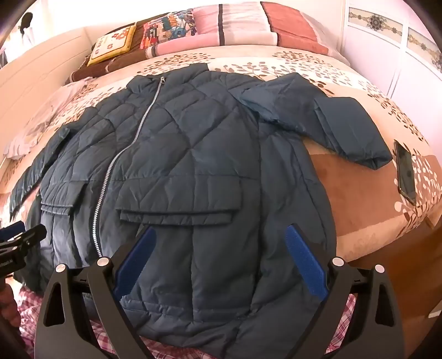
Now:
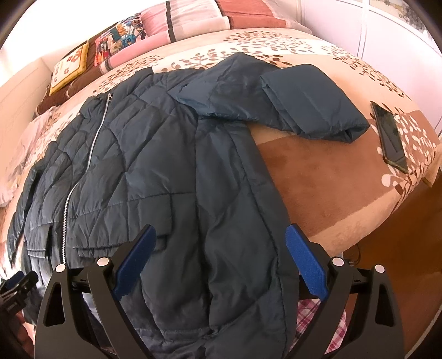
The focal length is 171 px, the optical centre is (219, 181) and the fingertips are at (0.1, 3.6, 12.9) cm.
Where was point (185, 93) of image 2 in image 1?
[249, 96]
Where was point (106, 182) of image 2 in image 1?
[170, 152]
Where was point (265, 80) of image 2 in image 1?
[318, 103]
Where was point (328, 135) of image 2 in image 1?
[360, 159]
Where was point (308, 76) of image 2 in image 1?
[352, 108]
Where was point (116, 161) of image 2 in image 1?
[179, 138]
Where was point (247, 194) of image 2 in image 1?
[304, 189]
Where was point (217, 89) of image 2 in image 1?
[280, 101]
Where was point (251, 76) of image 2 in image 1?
[306, 97]
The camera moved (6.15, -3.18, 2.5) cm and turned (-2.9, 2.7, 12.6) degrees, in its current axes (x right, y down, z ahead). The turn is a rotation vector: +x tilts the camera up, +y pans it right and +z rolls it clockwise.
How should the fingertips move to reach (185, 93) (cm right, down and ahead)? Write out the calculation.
Match in image 1: (249, 96)
Lens distortion: too large to triangulate
Depth by eye ≈ 25.2 cm
Right of the camera ≈ -5.6 cm
Down from the camera ≈ -14.5 cm
From the fingertips = (right, down, depth) - fingertips = (-5.6, -14.5, 25.2) - (0.1, 3.6, 12.9) = (-5.7, -18.1, 12.3) cm
Between the fingers? no
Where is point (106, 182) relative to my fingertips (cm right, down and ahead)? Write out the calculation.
Match in image 1: (170, 152)
Lens distortion: too large to triangulate
Depth by eye ≈ 18.6 cm
Right of the camera ≈ -14.6 cm
Down from the camera ≈ 0.1 cm
From the fingertips = (right, down, depth) - fingertips = (-14.6, 0.1, 18.6) - (0.1, 3.6, 12.9) = (-14.7, -3.5, 5.7) cm
Between the fingers? no
